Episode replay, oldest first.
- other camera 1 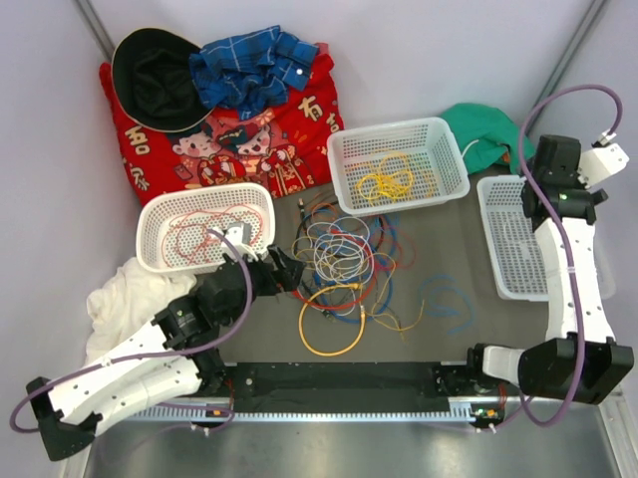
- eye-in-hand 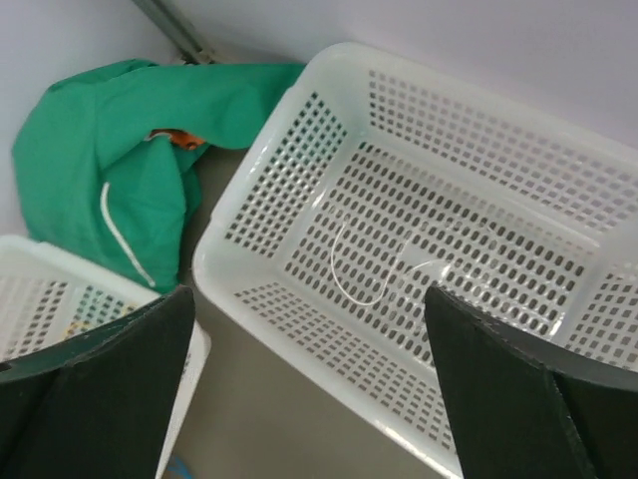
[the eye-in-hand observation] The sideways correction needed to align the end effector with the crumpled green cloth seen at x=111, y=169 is twenty-one centimetres left.
